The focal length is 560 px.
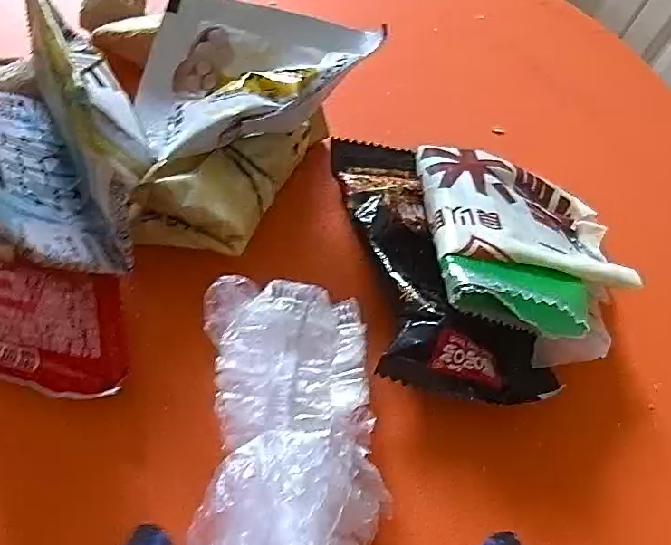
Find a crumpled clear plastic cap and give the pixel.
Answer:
(293, 530)

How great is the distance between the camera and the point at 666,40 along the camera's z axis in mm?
819

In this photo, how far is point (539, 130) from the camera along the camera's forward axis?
258 millimetres

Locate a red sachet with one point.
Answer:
(4, 327)

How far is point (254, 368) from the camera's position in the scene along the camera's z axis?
0.423ft

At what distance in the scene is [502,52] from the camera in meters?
0.287
